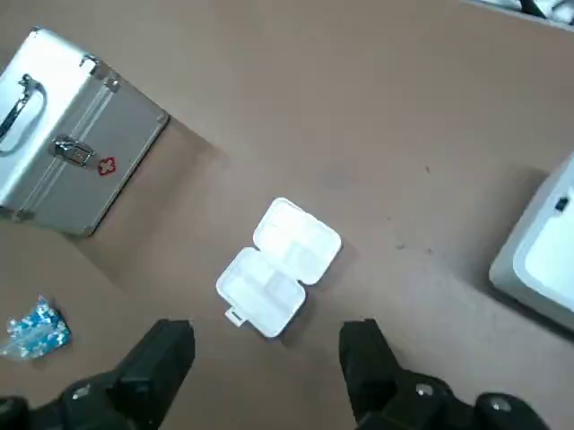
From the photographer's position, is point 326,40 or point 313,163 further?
point 326,40

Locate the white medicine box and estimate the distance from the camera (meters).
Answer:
(279, 268), 0.447 meters

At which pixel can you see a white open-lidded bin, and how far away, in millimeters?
(543, 260), 281 millimeters

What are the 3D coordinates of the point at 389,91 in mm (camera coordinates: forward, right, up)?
(470, 136, 173)

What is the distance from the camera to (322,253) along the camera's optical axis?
0.428 m

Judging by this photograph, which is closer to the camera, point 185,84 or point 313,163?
point 313,163

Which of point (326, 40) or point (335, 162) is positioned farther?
point (326, 40)

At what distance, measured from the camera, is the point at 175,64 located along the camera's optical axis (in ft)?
1.989

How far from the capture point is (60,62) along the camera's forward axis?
0.455 meters

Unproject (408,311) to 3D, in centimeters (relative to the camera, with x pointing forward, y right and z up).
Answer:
(40.1, 13.8, -10.8)

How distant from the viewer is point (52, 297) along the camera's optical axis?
0.574m

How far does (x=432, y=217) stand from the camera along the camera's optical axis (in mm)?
416

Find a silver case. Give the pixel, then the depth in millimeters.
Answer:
(66, 135), 455 millimeters

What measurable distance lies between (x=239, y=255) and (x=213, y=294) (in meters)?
0.071

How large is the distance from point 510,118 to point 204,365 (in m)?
0.498

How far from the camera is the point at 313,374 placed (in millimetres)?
418

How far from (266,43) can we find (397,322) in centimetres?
46.0

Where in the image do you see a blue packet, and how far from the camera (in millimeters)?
(37,326), 531 millimeters

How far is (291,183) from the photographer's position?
48.4 cm

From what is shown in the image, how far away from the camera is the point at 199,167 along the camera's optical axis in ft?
1.772

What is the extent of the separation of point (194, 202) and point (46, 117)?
21.6 centimetres
